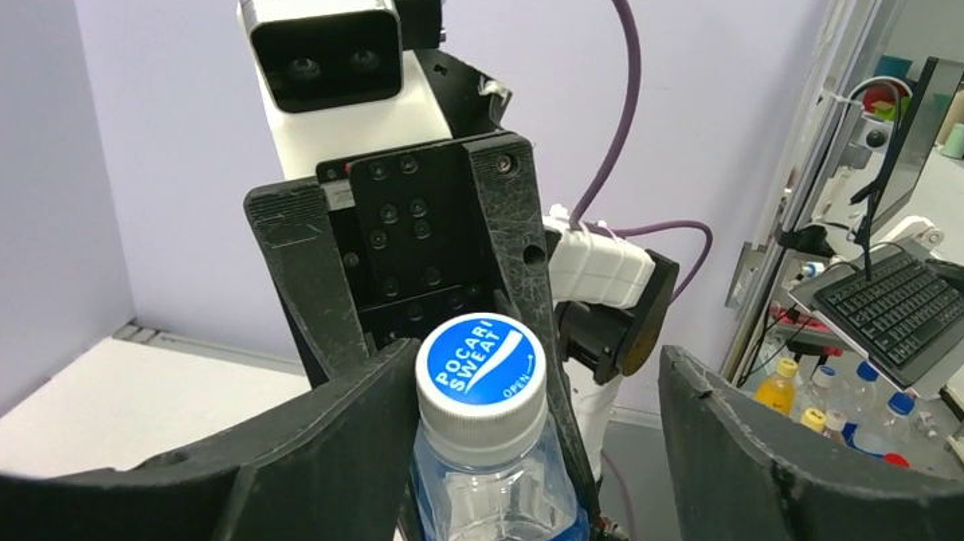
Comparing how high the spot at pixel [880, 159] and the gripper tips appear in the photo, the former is higher.
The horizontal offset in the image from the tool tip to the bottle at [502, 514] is 0.9 centimeters to the left.
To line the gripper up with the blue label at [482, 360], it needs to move 1.2 centimeters to the left.
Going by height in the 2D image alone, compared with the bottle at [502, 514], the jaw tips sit higher.
